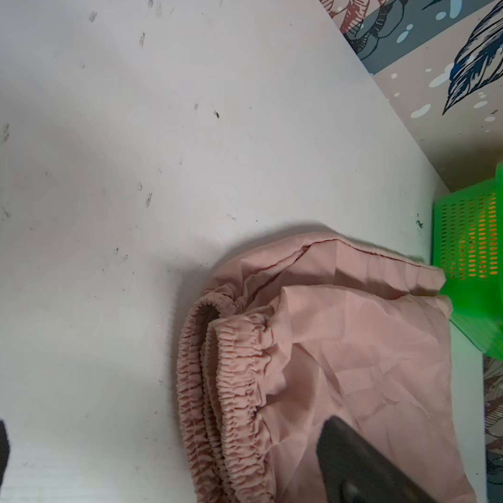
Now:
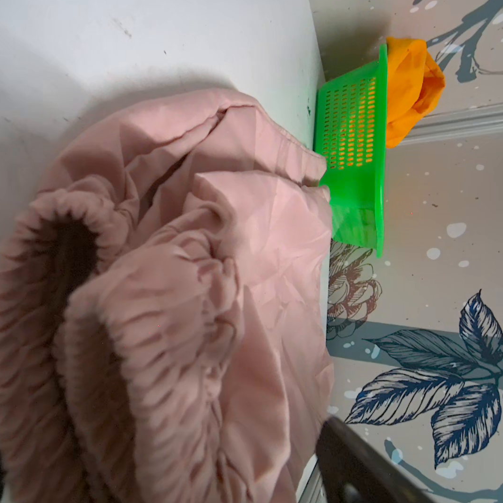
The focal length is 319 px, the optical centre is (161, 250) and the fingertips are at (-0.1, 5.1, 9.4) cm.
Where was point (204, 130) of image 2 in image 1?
[291, 260]
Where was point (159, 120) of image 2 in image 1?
[262, 257]
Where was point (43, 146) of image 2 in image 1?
[196, 276]
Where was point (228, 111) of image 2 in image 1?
[311, 246]
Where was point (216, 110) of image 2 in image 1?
[301, 247]
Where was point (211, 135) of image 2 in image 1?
[296, 262]
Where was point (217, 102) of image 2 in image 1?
[301, 242]
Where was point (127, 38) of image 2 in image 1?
[236, 222]
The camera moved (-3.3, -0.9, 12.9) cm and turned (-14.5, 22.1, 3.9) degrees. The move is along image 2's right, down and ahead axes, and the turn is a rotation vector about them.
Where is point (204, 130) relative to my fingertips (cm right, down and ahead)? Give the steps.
Match in image 1: (291, 260)
Lens distortion: small
Corrected for the turn = (291, 260) rotated by (14.5, -22.1, -3.9) degrees = (160, 175)
Parallax in y = 175 - 130 = 45 px
Pixels from centre = 175 - 250 = -75 px
Depth = (focal length · move down - pixels from centre · move ahead) / parallax = (319 · (-0.9) - (-75) · 12.9) / 45 = (-287.1 - (-967.5)) / 45 = 680.4 / 45 = 15.1 cm
Right of the camera ≈ 2.0 cm
Down from the camera ≈ -5.3 cm
Offset = (right, down, depth) - fingertips = (2.0, -5.3, 15.1) - (-0.1, 5.1, 9.4) = (2.1, -10.4, 5.7) cm
Between the fingers? no
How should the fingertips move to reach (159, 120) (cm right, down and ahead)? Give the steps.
Match in image 1: (262, 257)
Lens distortion: small, but non-square pixels can throw off triangulation
Depth by eye ≈ 13.1 cm
Right of the camera ≈ -0.1 cm
Down from the camera ≈ -5.0 cm
Offset = (right, down, depth) - fingertips = (-0.1, -5.0, 13.1) - (-0.1, 5.1, 9.4) = (0.0, -10.1, 3.7) cm
Between the fingers? no
